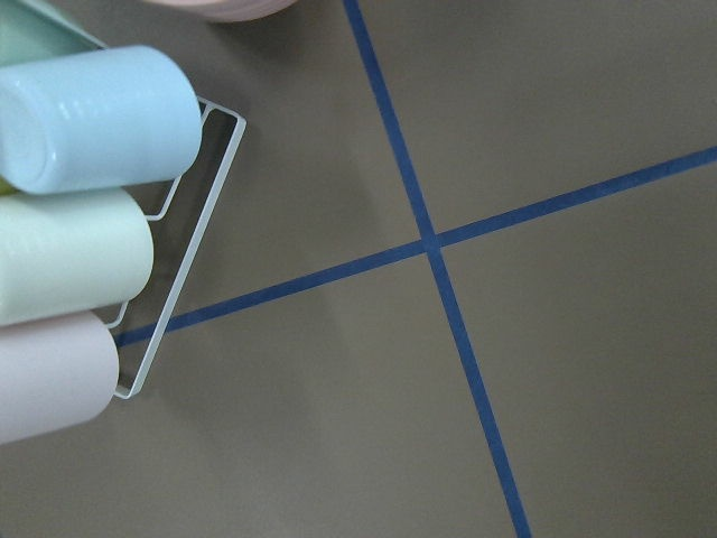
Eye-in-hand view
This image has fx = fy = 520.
**Question:** How far off is the point at (710, 110) from whoever took this picture?
**Answer:** ~0.345 m

**Question:** Camera distance of the point at (247, 116)?
**Answer:** ~0.387 m

**Question:** Tell me the distance from the camera to the point at (89, 355).
**Answer:** ~0.295 m

**Question:** What's the depth to the point at (177, 447)?
**Answer:** ~0.397 m

**Question:** Could you work out the distance between the point at (469, 337) and the point at (566, 476)?
**Answer:** ~0.116 m

**Question:** Work out how far the point at (469, 337) is from the camera's viewpoint.
**Answer:** ~0.368 m

